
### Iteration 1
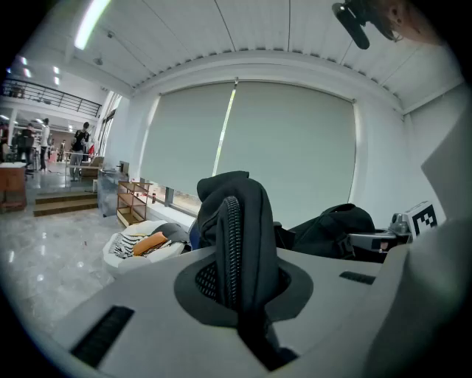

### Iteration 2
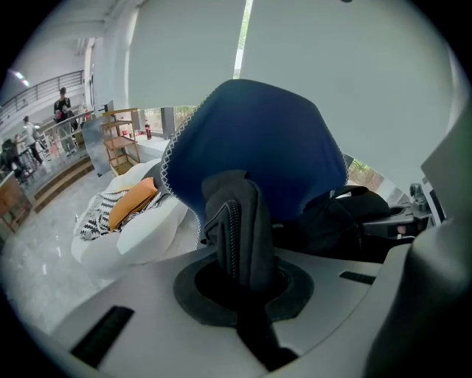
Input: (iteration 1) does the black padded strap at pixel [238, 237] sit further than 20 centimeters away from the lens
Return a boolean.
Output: False
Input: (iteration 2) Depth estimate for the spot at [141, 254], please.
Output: I'd say 34.0 centimeters.
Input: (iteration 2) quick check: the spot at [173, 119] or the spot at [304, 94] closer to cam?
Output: The spot at [304, 94] is nearer the lens.
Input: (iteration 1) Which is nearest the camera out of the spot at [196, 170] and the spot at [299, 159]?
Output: The spot at [299, 159] is closest.
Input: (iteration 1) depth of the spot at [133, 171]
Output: I'd estimate 174.5 centimeters.
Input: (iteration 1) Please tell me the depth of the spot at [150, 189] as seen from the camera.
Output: That's 207.9 centimeters.
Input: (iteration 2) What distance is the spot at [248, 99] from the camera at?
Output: It's 18.8 centimeters away.
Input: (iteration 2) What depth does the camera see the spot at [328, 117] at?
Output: That's 45.4 centimeters.
